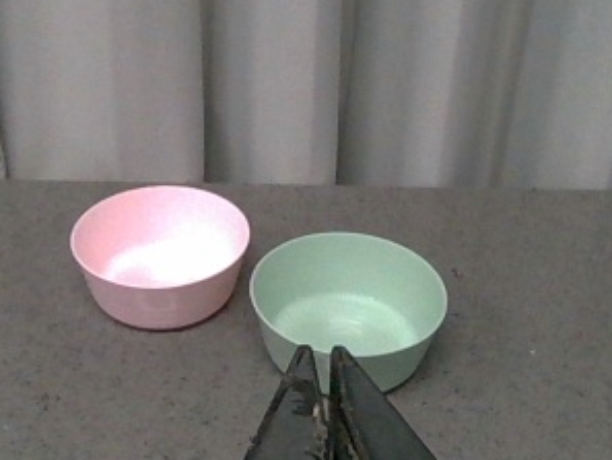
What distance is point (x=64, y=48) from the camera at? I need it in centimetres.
63 cm
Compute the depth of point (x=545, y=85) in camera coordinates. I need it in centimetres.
72 cm
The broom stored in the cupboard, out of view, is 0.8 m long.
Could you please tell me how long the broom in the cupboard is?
0.8 m
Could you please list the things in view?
Two bowls, a speckled surface, a curtain, gripper fingers
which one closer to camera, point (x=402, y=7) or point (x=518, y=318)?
Point (x=518, y=318)
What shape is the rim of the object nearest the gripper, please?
Round
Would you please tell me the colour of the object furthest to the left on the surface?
Pink
